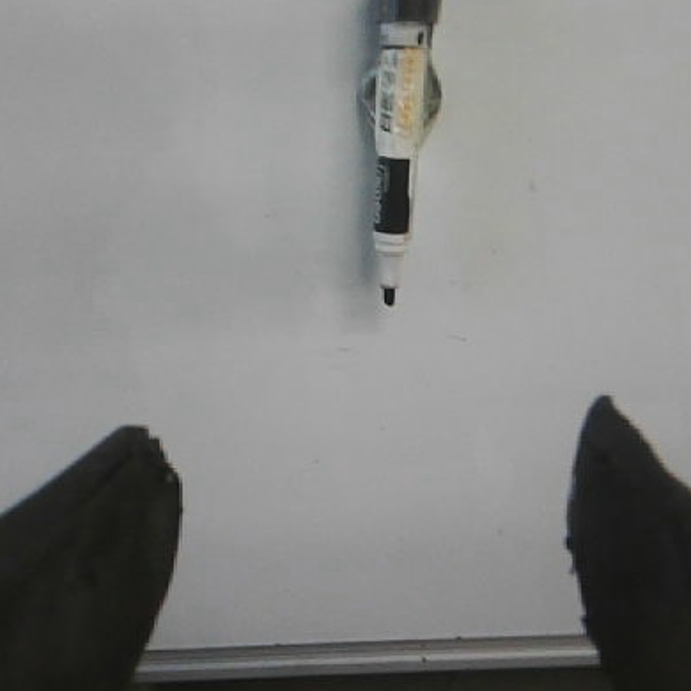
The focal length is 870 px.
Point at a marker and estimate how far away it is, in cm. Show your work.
Location: (404, 93)
Opposite edges: (368, 111), (436, 113)
Span in pixels = sqrt((436 - 368)^2 + (113 - 111)^2) = 68 px
True span ≈ 2.5 cm
Depth = focal length * true span / span in pixels = 870 * 2.5 / 68 = 32.0 cm
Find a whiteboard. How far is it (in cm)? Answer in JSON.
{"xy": [89, 181], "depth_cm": 34.0}
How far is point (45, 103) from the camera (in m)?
0.33
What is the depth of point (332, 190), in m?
0.34
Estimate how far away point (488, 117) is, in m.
0.33
